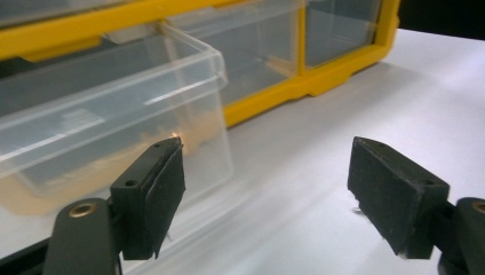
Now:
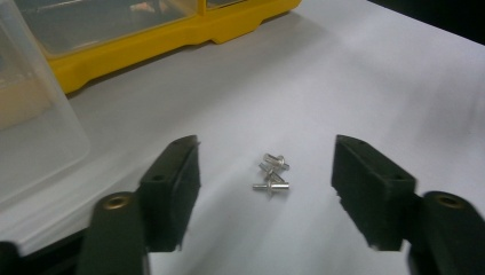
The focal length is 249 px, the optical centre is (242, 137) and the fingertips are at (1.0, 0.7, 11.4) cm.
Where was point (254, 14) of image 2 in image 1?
[344, 69]
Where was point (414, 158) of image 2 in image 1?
out of view
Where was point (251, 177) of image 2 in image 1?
[351, 202]
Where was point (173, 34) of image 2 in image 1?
[278, 93]
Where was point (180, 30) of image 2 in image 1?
[283, 89]
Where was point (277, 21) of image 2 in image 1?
[367, 71]
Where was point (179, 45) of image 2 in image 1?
[282, 100]
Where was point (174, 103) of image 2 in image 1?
[281, 144]
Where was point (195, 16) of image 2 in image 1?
[295, 77]
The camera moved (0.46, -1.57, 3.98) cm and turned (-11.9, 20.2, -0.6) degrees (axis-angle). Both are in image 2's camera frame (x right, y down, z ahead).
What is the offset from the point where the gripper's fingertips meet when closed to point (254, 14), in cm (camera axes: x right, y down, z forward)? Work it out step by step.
Match in image 1: (344, 69)
Lens distortion: small
Corrected for the turn = (344, 69) rotated by (11.9, -20.2, 0.6) degrees = (256, 18)
Parallax in y = 18 - 14 = 4 px, too small to triangulate
Depth ≈ 23.1 cm
Right of the camera = (x - centre x) × depth / focal length = (254 - 242) × 23.1 / 249 = 1.1 cm
Down from the camera = (y - centre y) × depth / focal length = (14 - 137) × 23.1 / 249 = -11.4 cm
Offset = (right, down, depth) - fingertips = (1.1, -11.4, 23.1) - (1.0, 0.7, 11.4) = (0.1, -12.1, 11.7) cm
If I closed now, would that point be between the fingertips? no
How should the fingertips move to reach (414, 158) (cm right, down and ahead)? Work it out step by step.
Match in image 1: out of view, so can't triangulate
Depth ≈ 16.4 cm
Right of the camera ≈ 11.5 cm
Down from the camera ≈ 1.4 cm
Offset = (right, down, depth) - fingertips = (11.5, 1.4, 16.4) - (1.0, 0.7, 11.4) = (10.5, 0.7, 5.0) cm
If I closed now, would that point be between the fingertips? no
